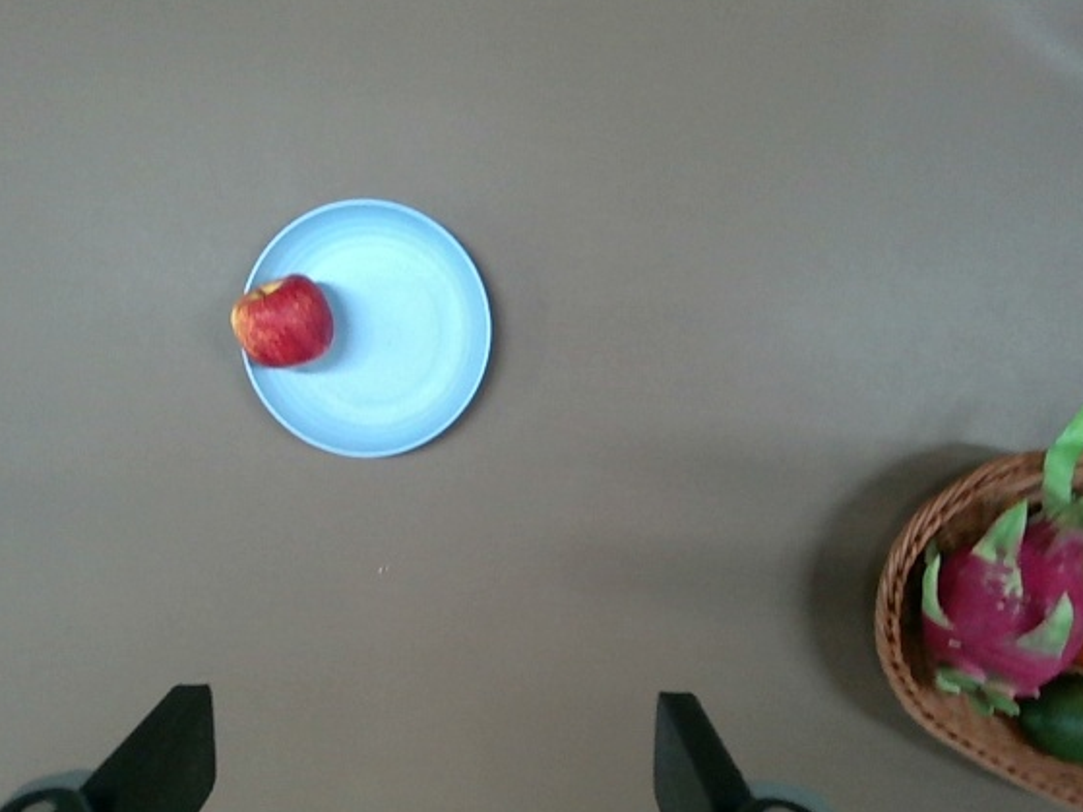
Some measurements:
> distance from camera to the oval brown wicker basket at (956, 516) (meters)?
0.576m from the camera.
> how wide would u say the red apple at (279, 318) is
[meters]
Looks like 0.069m.
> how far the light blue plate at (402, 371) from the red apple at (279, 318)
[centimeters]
They're about 10.8cm apart.
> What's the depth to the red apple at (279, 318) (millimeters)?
It's roughly 545mm from the lens.
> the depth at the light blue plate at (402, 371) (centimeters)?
Its depth is about 60.7cm.
